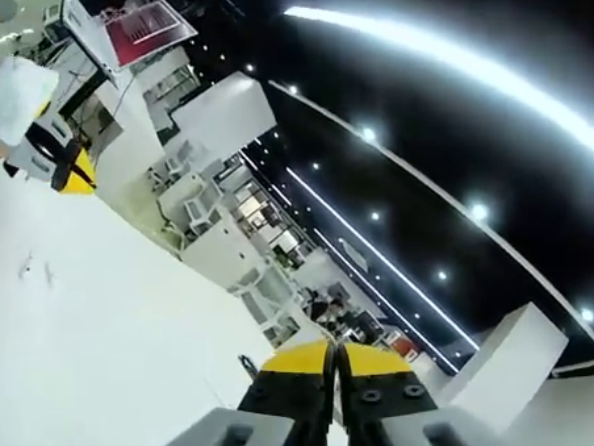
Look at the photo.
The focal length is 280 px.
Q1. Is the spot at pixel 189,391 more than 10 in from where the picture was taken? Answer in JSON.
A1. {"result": true}

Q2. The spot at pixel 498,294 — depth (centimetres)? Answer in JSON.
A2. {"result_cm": 293.1}

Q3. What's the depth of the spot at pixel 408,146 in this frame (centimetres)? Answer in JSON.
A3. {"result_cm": 292.3}

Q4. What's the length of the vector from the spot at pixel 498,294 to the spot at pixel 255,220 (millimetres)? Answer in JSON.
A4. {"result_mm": 4209}

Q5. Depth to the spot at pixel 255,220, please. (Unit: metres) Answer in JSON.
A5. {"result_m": 5.098}

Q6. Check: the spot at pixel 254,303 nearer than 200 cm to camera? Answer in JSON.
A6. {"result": false}

